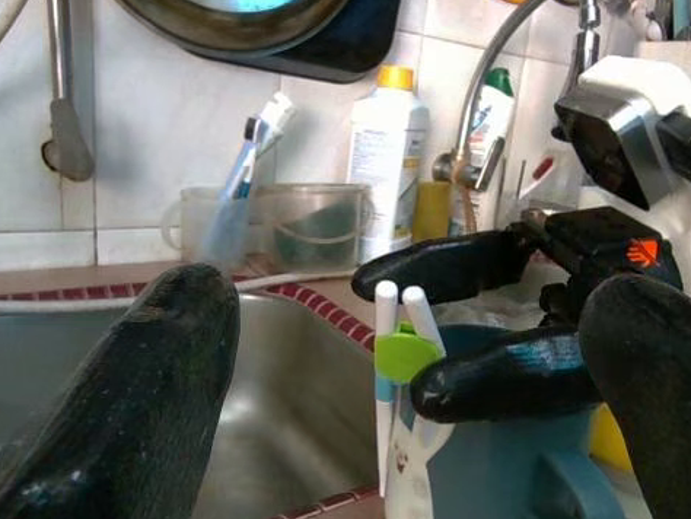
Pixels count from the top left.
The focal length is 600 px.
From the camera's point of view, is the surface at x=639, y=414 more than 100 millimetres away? nope
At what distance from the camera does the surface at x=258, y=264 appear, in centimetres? 61.9 centimetres
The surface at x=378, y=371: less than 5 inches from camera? nope
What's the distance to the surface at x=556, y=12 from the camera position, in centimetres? 85.7 centimetres
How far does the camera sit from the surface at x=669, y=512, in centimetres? 7.6 centimetres
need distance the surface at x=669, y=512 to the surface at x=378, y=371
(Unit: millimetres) 155 millimetres
